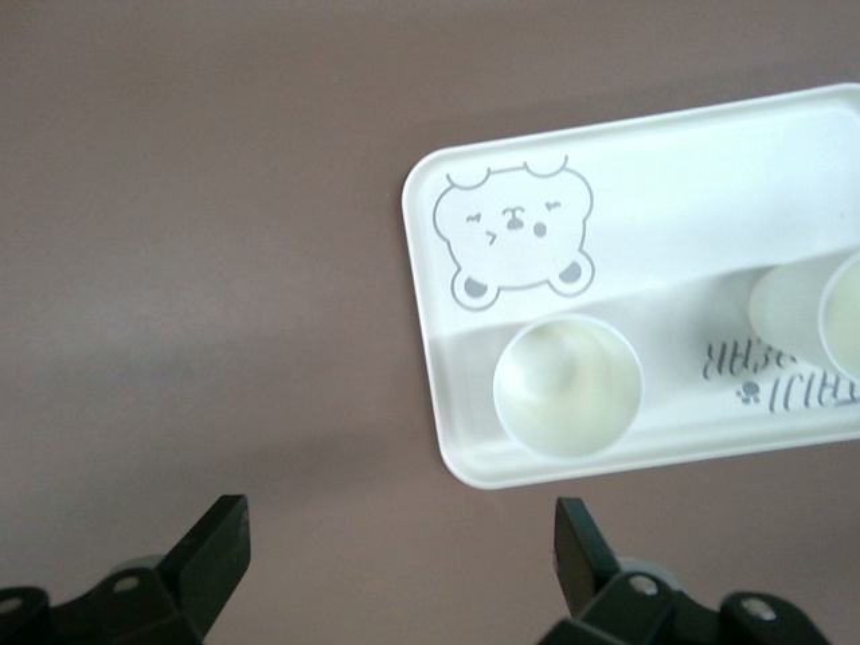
Can you work out the 3D position of the cup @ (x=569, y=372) relative to the camera? Please use x right, y down, z forward and give the numbers in mm.
=> 89, 29, 345
